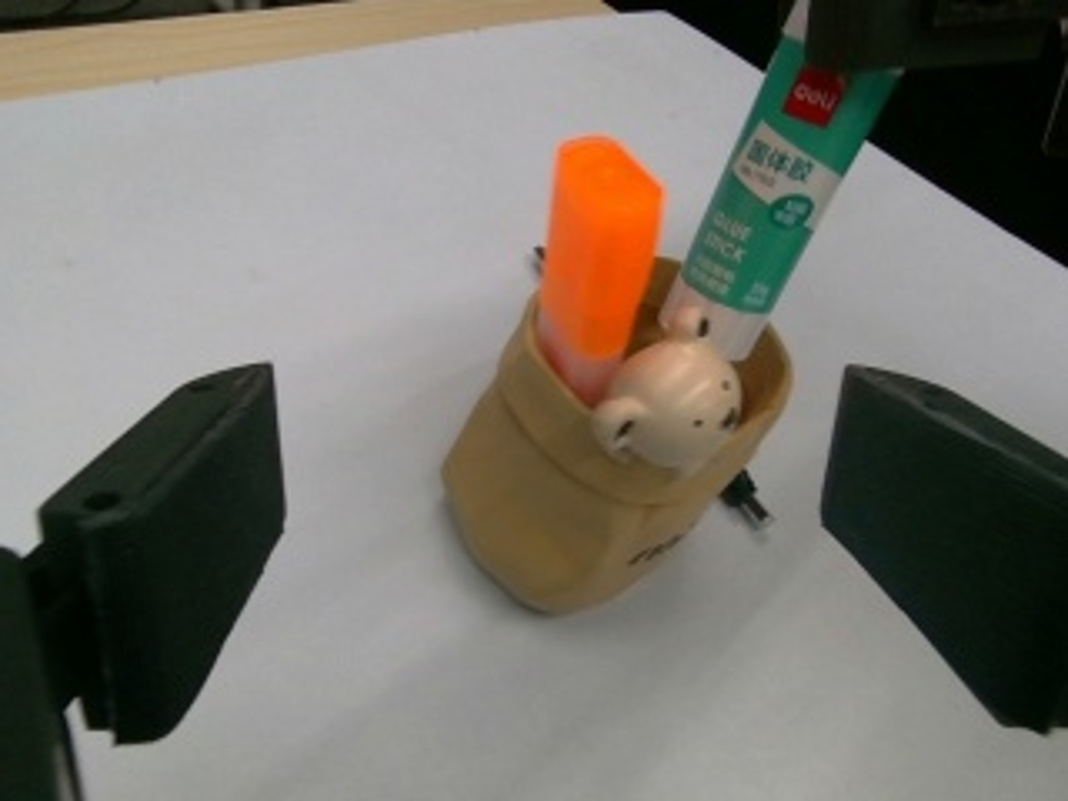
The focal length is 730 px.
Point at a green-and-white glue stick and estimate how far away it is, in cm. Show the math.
Pixel: (819, 108)
Opposite edges: (731, 161), (822, 209)
Size in the image = sqrt((822 - 731)^2 + (209 - 161)^2) = 103 px
True size ≈ 2.3 cm
Distance = focal length * true size / size in the image = 730 * 2.3 / 103 = 16.3 cm
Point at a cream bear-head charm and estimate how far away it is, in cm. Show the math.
Pixel: (665, 415)
Opposite edges: (629, 357), (717, 445)
Size in the image = sqrt((717 - 629)^2 + (445 - 357)^2) = 124 px
True size ≈ 2.5 cm
Distance = focal length * true size / size in the image = 730 * 2.5 / 124 = 14.7 cm
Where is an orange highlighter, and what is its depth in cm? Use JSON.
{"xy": [609, 195], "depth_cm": 13.1}
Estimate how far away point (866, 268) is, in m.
0.383
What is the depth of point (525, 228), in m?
0.335
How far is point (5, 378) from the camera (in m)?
0.224
